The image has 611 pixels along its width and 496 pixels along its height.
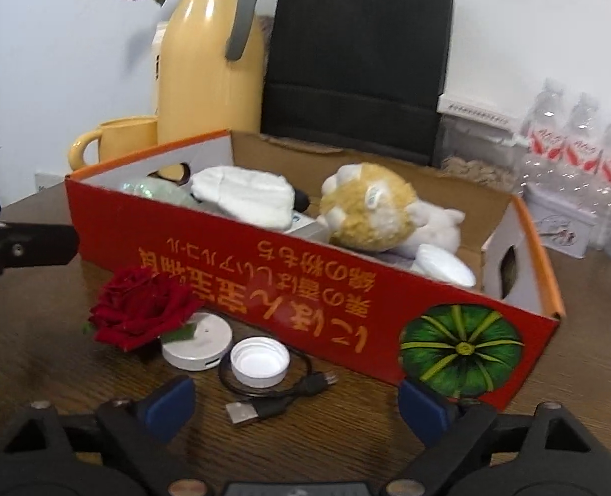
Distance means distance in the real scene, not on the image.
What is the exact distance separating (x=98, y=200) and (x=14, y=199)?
4.734 feet

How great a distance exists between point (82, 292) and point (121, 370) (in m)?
0.090

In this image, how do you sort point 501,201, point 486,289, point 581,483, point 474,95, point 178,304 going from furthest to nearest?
1. point 474,95
2. point 501,201
3. point 486,289
4. point 178,304
5. point 581,483

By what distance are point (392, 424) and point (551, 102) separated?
1.724 feet

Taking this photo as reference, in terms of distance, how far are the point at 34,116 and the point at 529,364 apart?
1.396 metres

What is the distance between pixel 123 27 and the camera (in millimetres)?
701

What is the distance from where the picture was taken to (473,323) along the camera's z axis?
0.149 m

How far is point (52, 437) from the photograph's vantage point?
0.058 meters

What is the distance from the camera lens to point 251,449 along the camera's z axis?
14.4cm

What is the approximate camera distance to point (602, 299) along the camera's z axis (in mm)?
309

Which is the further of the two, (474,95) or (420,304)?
(474,95)

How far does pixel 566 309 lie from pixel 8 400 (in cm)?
43.0

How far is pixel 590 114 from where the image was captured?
0.413 meters

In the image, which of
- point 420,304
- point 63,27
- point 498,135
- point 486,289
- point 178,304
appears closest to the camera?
point 420,304

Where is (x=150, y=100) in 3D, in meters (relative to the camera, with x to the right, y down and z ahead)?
(-0.348, -0.346, 0.751)

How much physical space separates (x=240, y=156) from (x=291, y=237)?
290 mm

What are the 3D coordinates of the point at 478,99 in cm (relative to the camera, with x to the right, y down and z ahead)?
(27.0, -24.0, 50.7)

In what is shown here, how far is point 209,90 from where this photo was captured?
1.324 ft

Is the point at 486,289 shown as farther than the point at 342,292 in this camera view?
Yes

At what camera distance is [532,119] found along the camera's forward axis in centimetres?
45.6

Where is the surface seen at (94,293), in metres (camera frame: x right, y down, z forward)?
(-0.150, 0.029, 0.232)

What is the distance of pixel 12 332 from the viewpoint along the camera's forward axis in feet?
0.597

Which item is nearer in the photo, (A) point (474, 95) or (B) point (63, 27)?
(A) point (474, 95)
